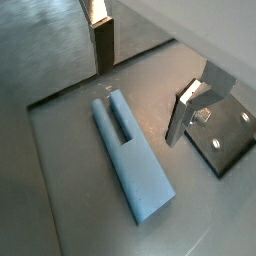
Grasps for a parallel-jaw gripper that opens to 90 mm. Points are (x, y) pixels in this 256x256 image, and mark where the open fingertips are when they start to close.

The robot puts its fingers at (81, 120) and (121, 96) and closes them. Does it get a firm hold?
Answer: No

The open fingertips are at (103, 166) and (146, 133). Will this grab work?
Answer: Yes

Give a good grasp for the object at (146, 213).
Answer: [[103, 164], [148, 137]]

